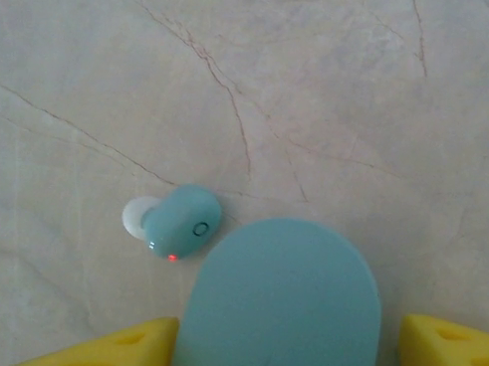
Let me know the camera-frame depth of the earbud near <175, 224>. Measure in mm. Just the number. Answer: 99
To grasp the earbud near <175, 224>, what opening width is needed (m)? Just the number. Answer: 0.016
